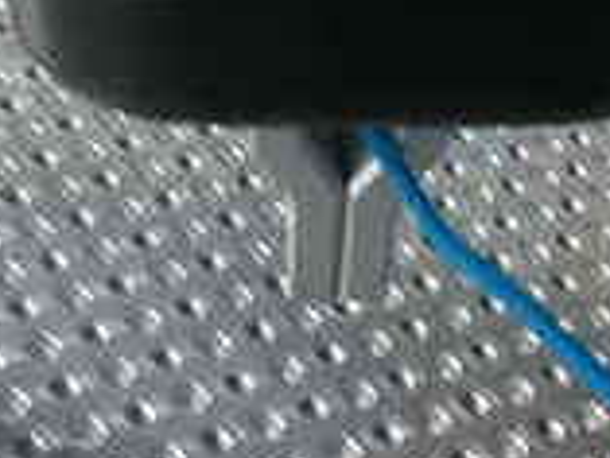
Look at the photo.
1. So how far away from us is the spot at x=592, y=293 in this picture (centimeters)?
About 36.4 cm from the camera.
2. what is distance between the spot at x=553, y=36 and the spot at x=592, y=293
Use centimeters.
They're about 27.8 cm apart.
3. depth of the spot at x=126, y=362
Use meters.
It's roughly 0.304 m from the lens.
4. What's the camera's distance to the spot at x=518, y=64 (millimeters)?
Looks like 98 mm.
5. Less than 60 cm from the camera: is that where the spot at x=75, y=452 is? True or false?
True
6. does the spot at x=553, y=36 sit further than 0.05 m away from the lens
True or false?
True
